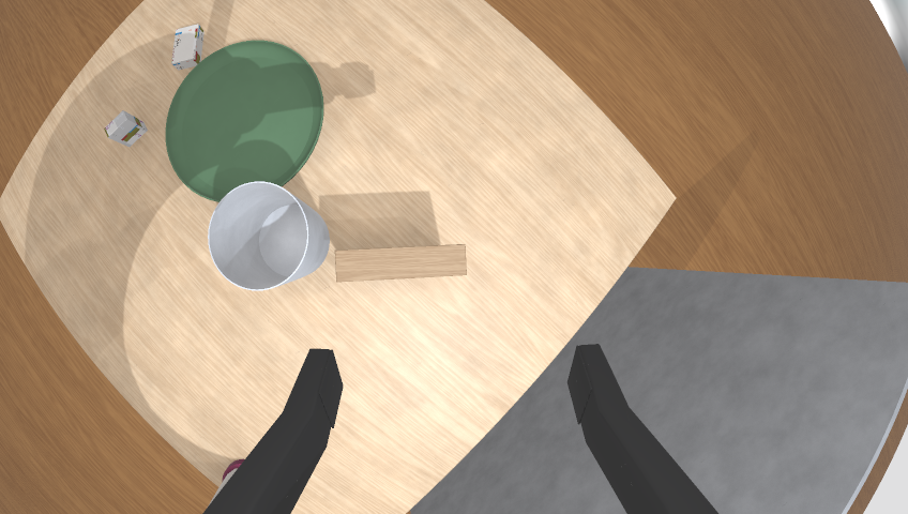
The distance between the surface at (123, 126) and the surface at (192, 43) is 17.0cm.
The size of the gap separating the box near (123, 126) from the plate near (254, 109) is 5.3cm.
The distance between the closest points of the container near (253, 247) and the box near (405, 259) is 2.8cm.
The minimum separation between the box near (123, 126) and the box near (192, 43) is 10.2cm.
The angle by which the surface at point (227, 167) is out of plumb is 90°.
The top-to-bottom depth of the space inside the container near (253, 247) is 17.8cm.
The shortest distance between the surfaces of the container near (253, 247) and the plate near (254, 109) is 1.8cm.
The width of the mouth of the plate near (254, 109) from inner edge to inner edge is 25.1cm.
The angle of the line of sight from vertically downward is 10°.
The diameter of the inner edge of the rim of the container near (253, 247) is 10.9cm.
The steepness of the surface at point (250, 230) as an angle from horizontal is 89°.
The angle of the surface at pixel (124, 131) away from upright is 1°.
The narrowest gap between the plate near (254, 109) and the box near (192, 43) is 1.5cm.
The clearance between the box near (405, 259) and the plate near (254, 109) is 13.0cm.
